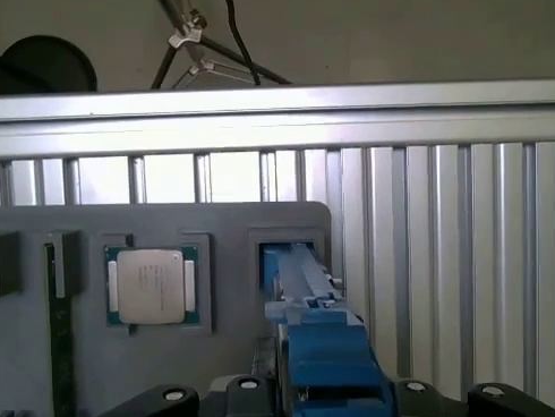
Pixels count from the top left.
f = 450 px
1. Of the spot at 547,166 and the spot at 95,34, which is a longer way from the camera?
The spot at 95,34
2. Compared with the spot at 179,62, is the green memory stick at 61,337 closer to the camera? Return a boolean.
True
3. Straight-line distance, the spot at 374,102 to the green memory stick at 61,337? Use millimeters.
Approximately 229 mm
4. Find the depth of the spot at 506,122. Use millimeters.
Approximately 280 mm
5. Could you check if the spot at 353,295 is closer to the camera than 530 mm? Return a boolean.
True
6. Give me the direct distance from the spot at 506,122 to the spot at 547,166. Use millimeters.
Approximately 37 mm
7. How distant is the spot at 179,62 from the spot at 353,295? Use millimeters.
Approximately 772 mm
